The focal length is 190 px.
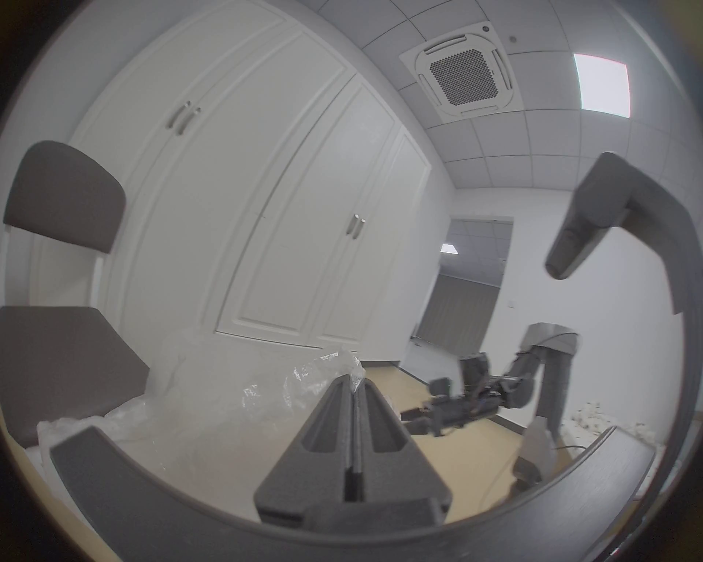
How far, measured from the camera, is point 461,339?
5.546 metres

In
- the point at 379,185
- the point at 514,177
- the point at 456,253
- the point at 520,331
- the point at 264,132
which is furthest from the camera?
the point at 456,253

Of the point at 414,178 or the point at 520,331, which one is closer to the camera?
the point at 414,178

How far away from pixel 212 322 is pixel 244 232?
1.091ft

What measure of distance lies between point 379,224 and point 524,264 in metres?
1.992

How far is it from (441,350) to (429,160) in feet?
17.488

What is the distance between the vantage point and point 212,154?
0.443 meters

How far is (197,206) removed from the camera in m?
0.461

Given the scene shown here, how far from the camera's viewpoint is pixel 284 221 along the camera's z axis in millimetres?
658

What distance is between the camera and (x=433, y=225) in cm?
237.3

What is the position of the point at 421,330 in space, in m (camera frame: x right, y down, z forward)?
(2.442, 1.695, 6.247)

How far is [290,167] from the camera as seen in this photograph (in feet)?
2.026

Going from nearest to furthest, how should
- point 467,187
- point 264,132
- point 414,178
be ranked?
point 264,132
point 414,178
point 467,187

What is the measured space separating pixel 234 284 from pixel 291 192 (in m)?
0.388

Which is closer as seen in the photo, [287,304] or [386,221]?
[287,304]

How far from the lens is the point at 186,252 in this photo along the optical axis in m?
0.472

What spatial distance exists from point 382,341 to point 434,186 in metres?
2.091

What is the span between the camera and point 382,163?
87.9 centimetres

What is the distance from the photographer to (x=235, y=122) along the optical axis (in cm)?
45.2

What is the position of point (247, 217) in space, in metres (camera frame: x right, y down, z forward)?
(-0.348, -0.214, 0.571)

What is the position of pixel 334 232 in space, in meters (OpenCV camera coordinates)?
(-0.072, -0.213, 0.805)

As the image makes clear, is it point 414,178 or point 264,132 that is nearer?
point 264,132

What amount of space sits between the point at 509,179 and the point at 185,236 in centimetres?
319.8
